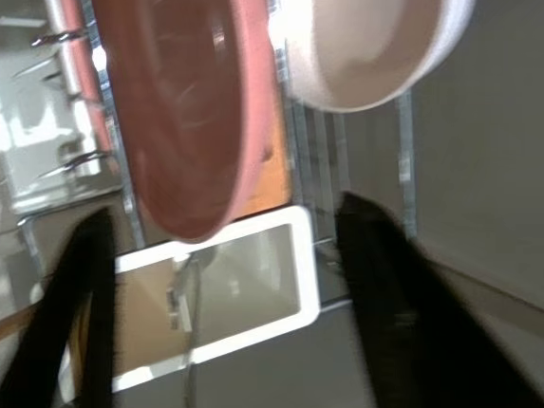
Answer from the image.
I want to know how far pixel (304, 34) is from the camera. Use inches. 14.9 in
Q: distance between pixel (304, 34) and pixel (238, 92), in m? 0.143 m
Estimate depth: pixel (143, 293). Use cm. 34.7 cm
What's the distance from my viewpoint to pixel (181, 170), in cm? 31.4 cm
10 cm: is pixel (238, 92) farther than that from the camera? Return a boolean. true
